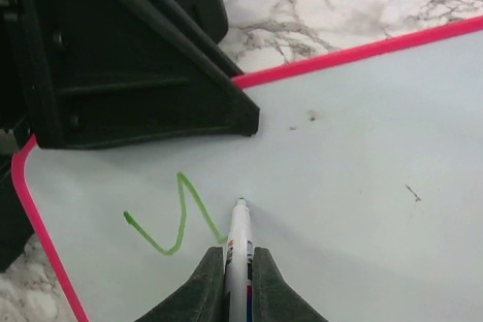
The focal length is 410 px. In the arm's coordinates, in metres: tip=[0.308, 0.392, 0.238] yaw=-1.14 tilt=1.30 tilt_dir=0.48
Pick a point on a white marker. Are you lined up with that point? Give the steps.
White marker: pixel (240, 249)
Where the gripper would land if lowered straight down: (242, 259)
Offset right in the picture ≈ 0.001 m
Offset up in the picture ≈ 0.002 m
Picture right, in the arm's axes = (cos(yaw), sin(yaw)) = (cos(-1.14), sin(-1.14)) = (0.418, -0.909)
Picture up, in the arm's axes = (-sin(yaw), cos(yaw)) = (0.909, 0.418)
Move = offset right * picture right + offset up * picture up = 0.001 * (0.418, -0.909) + 0.002 * (0.909, 0.418) = (0.002, 0.000) m
Target = tip + move = (0.308, 0.392) + (0.002, 0.000) = (0.310, 0.392) m
Distance to move = sqrt(0.002^2 + 0.000^2) = 0.002 m
Lined up (within 0.02 m)? 0.002 < 0.02, so yes
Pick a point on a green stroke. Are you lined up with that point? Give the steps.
Green stroke: pixel (184, 183)
Where the gripper would land if lowered straight down: (242, 259)
Offset right in the picture ≈ -0.032 m
Offset up in the picture ≈ 0.043 m
Picture right, in the arm's axes = (cos(yaw), sin(yaw)) = (cos(-1.14), sin(-1.14)) = (0.418, -0.909)
Picture up, in the arm's axes = (-sin(yaw), cos(yaw)) = (0.909, 0.418)
Move = offset right * picture right + offset up * picture up = -0.032 * (0.418, -0.909) + 0.043 * (0.909, 0.418) = (0.026, 0.047) m
Target = tip + move = (0.308, 0.392) + (0.026, 0.047) = (0.334, 0.439) m
Distance to move = sqrt(0.026^2 + 0.047^2) = 0.054 m
Lined up (within 0.02 m)? 0.054 >= 0.02, so no
